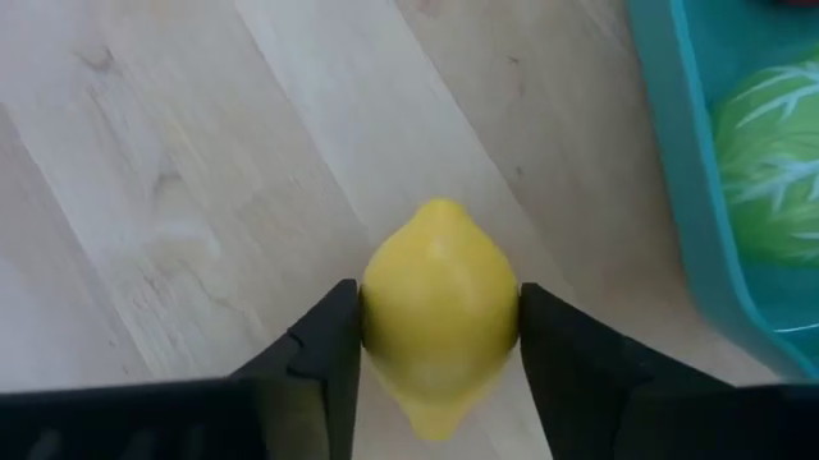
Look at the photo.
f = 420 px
- Find: distance between gripper tips and the yellow lemon located at <442, 313>. Tell me briefly.
- The gap is 2 cm.
